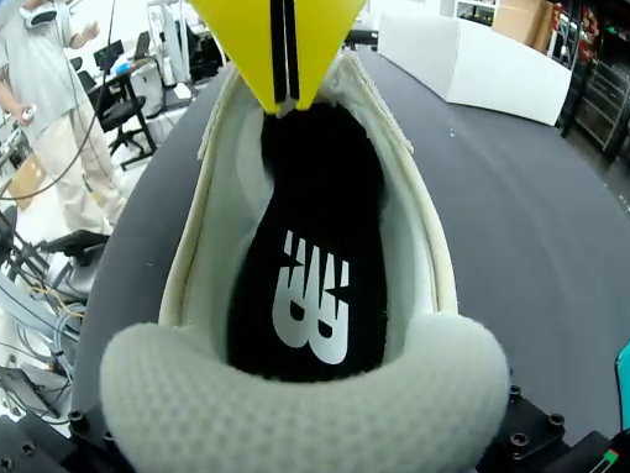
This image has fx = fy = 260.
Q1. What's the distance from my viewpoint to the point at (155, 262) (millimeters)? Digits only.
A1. 159

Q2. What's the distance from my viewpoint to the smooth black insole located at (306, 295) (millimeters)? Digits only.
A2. 100

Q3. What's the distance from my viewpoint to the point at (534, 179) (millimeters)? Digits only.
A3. 216

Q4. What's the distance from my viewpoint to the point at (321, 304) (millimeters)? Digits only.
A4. 98

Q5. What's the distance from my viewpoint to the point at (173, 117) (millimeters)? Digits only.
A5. 1484

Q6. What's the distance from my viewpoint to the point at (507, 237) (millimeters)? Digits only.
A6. 163

